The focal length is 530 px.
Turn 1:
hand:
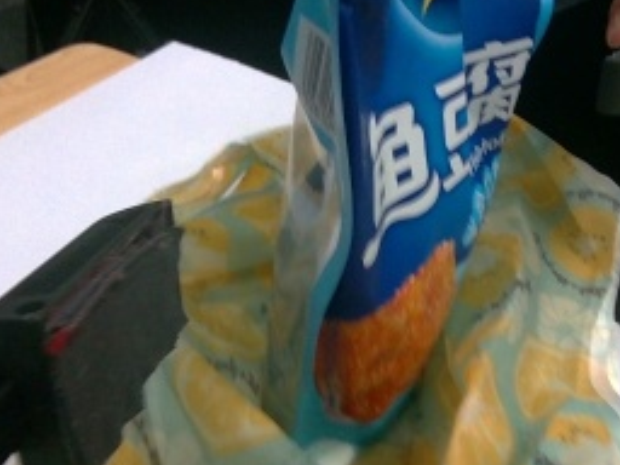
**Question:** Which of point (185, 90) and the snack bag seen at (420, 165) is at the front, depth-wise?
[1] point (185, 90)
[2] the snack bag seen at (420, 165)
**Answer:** 2

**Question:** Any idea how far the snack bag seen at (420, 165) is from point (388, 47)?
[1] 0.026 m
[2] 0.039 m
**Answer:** 2

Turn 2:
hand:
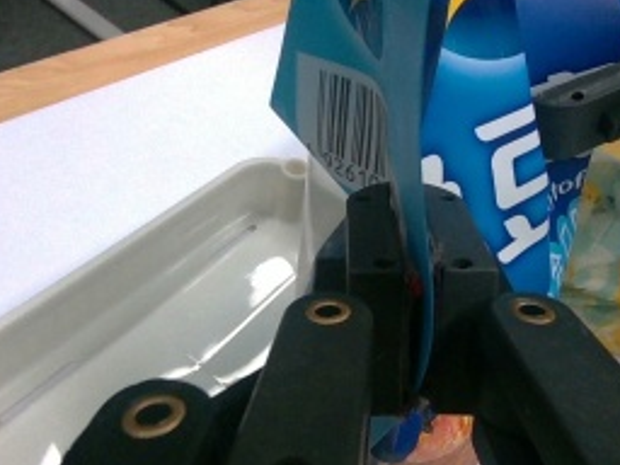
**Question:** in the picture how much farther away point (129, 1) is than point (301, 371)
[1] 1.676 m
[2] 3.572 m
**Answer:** 1

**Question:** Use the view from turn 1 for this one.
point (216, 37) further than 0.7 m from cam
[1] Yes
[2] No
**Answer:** 1

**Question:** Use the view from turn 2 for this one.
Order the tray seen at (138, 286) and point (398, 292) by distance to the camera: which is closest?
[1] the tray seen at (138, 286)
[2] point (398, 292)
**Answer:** 2

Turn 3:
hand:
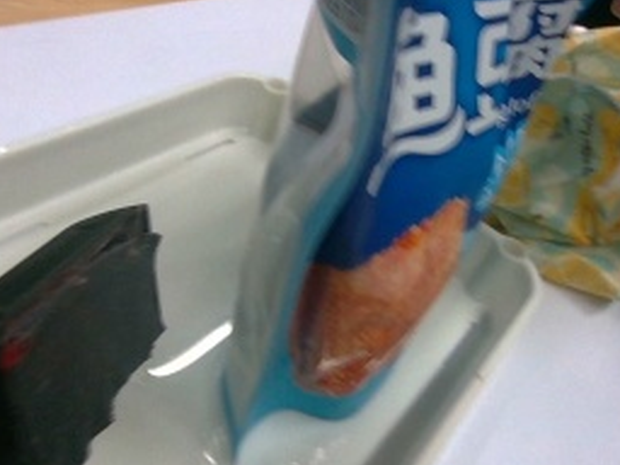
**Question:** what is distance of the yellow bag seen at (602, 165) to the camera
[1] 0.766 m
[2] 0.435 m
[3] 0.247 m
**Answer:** 3

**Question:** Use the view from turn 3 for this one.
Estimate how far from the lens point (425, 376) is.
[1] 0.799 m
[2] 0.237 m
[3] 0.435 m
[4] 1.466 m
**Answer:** 2

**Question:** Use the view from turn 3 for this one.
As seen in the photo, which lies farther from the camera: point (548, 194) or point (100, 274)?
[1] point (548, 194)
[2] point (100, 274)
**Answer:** 1

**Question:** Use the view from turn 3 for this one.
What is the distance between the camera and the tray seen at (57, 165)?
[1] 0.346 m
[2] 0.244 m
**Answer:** 2

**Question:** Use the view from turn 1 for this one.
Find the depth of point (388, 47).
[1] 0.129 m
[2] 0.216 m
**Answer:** 1

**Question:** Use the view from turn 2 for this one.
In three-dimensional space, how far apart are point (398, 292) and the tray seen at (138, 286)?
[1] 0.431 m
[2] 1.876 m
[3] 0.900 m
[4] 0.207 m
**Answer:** 4

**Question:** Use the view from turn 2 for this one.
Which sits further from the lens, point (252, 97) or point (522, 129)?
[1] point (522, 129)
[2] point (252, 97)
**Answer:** 2

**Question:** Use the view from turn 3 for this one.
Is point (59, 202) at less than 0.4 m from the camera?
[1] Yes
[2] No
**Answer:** 1

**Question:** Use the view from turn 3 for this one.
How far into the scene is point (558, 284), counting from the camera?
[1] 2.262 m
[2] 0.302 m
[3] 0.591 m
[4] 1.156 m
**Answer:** 2

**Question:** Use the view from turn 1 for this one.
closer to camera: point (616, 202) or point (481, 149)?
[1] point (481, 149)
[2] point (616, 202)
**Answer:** 1

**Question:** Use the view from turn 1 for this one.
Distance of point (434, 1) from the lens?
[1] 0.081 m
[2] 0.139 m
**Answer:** 2

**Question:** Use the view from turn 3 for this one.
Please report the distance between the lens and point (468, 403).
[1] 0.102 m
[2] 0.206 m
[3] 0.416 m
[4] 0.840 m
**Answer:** 2

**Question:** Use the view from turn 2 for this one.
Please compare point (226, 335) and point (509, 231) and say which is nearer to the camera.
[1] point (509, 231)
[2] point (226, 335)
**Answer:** 1

